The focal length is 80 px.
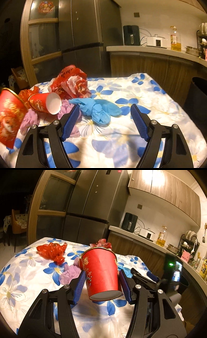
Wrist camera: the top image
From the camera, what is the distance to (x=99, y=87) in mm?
333

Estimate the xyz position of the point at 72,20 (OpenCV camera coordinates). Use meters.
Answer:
(-0.369, -0.763, 0.737)

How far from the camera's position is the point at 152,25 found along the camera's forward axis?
0.844 m

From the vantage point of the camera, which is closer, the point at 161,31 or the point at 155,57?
the point at 155,57

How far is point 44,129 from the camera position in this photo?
6.1 cm

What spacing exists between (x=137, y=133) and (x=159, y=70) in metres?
0.721

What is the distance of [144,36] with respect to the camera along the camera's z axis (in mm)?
984

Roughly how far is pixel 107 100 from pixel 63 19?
1275 millimetres

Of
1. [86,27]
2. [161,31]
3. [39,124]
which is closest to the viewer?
[39,124]

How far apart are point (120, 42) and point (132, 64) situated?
544 millimetres

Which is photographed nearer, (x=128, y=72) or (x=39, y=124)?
(x=39, y=124)

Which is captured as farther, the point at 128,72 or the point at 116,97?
the point at 128,72

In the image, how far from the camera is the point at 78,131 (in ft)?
0.496

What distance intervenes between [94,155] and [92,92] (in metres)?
0.217

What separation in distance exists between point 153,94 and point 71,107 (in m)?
0.272

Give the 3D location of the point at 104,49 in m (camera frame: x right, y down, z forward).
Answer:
(0.005, -0.351, 0.808)

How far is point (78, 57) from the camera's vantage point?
93.1 cm

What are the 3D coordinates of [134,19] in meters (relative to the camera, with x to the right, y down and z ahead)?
(0.489, -1.024, 0.942)

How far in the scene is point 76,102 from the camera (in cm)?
19.4

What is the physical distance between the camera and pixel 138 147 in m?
0.106

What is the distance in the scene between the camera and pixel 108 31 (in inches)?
32.03

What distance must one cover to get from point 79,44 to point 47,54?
55.4 centimetres

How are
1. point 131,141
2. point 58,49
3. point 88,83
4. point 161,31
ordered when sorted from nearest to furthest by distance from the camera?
point 131,141 < point 88,83 < point 161,31 < point 58,49
